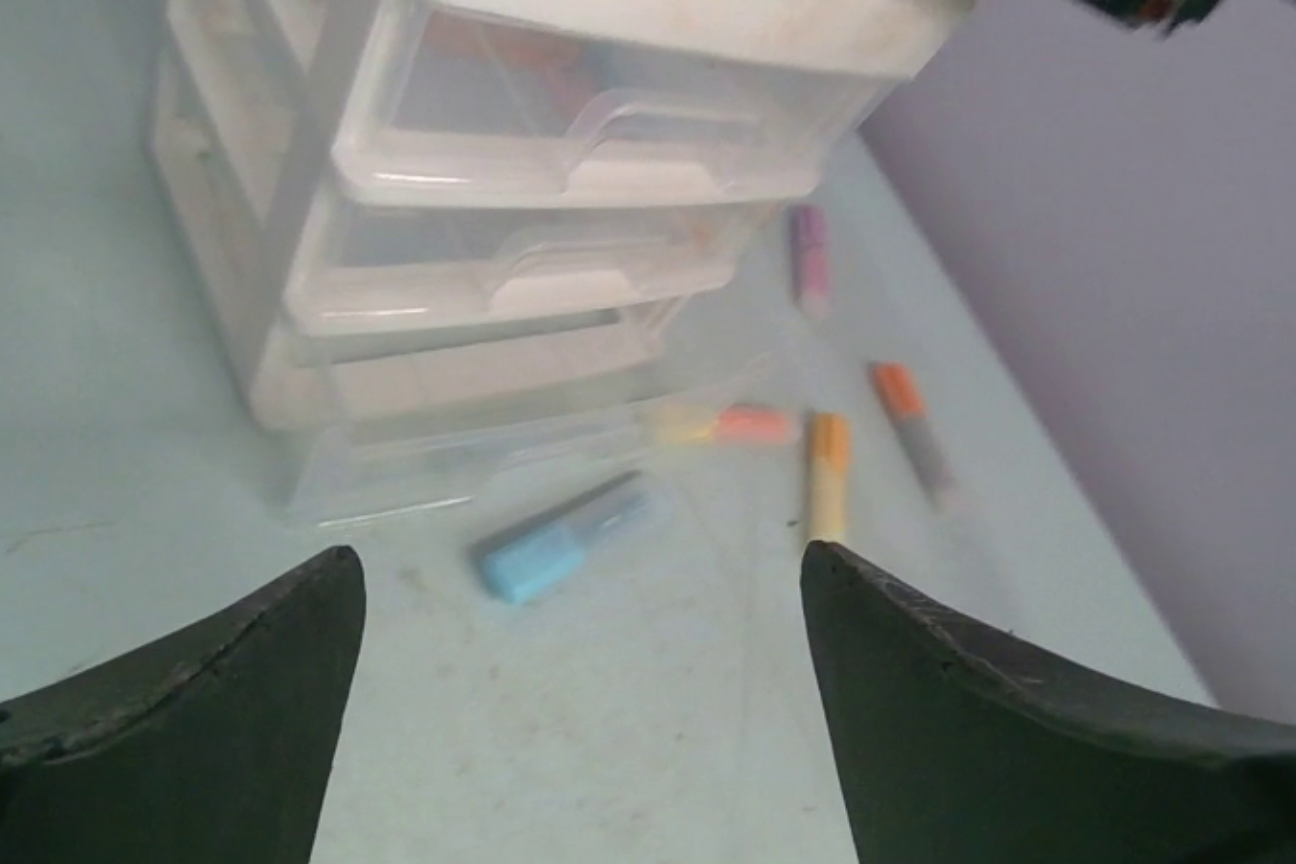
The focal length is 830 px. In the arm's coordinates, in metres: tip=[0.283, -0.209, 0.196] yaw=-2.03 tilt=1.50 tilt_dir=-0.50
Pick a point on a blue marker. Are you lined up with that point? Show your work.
Blue marker: at (532, 554)
Where the gripper would land if it went straight down: (316, 785)
Gap right in the picture ≈ 0.069 m
Gap up in the picture ≈ 0.100 m
Picture right, in the arm's axes = (cos(yaw), sin(yaw)) = (cos(-2.03), sin(-2.03)) = (-0.443, -0.896)
Picture up, in the arm's axes = (-sin(yaw), cos(yaw)) = (0.896, -0.443)
Move = gap right · picture right + gap up · picture up = 0.069 · (-0.443, -0.896) + 0.100 · (0.896, -0.443) = (0.059, -0.106) m
Goal = tip + move = (0.283, -0.209) + (0.059, -0.106) = (0.342, -0.315) m
Length of the move = √(0.059² + (-0.106)²) = 0.121 m
Lined up (within 0.02 m)? 0.121 ≥ 0.02, so no
